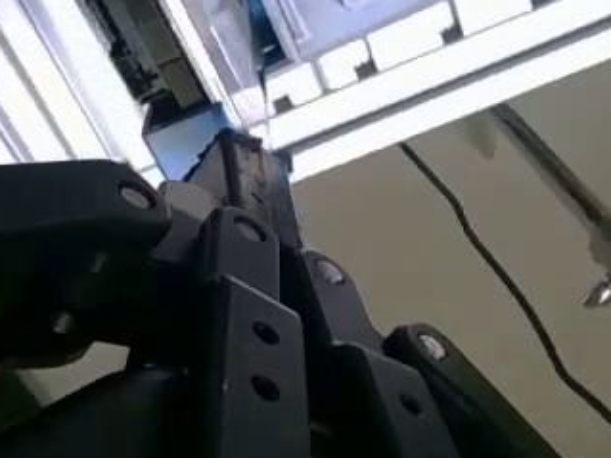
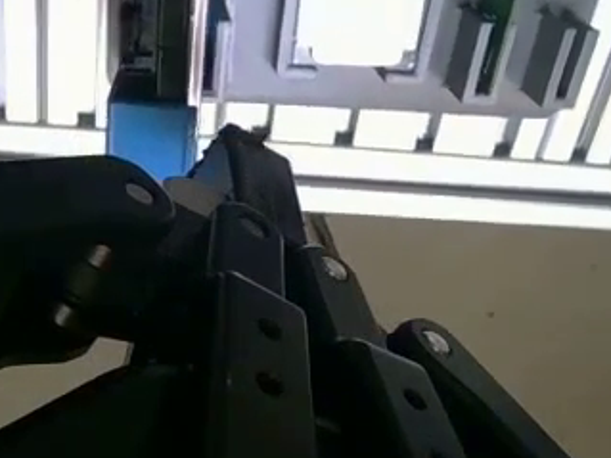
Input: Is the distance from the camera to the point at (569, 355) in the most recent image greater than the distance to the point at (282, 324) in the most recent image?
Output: yes
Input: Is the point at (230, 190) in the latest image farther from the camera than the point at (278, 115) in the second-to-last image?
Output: no
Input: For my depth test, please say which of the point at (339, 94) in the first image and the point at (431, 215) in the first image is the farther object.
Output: the point at (431, 215) in the first image
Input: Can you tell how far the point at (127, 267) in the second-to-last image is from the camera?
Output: about 4.2 in
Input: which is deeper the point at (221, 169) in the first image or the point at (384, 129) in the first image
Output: the point at (384, 129) in the first image
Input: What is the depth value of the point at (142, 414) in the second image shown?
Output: about 3.2 in
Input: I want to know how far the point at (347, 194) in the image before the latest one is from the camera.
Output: about 52.5 in
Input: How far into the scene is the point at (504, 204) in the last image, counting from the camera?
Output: about 15.5 in
